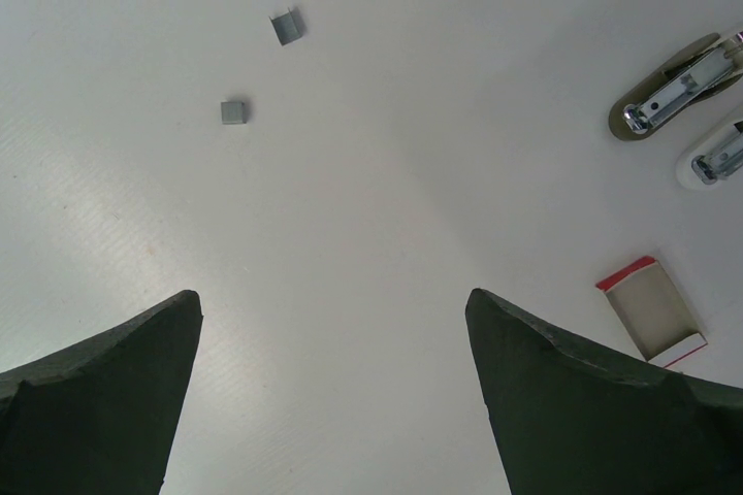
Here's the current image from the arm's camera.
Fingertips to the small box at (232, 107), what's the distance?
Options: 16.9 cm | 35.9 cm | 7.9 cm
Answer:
16.9 cm
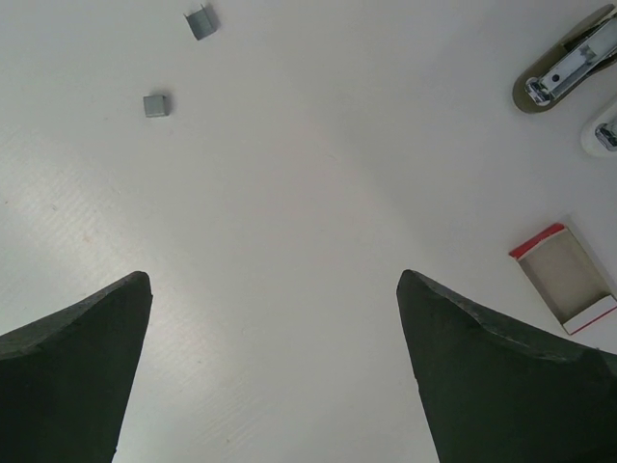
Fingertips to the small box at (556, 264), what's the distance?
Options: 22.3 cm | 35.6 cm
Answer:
22.3 cm
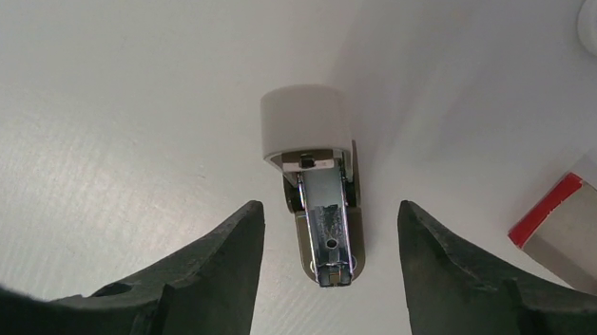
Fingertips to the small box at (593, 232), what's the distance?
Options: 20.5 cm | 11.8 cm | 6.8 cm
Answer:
11.8 cm
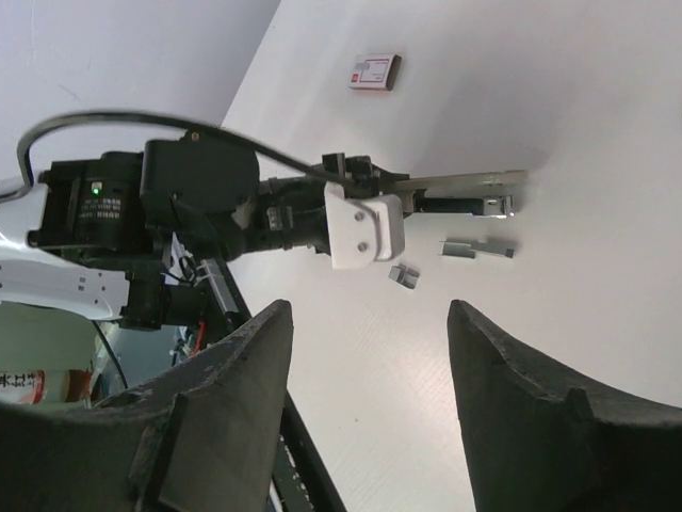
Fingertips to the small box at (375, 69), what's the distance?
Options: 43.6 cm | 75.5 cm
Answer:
43.6 cm
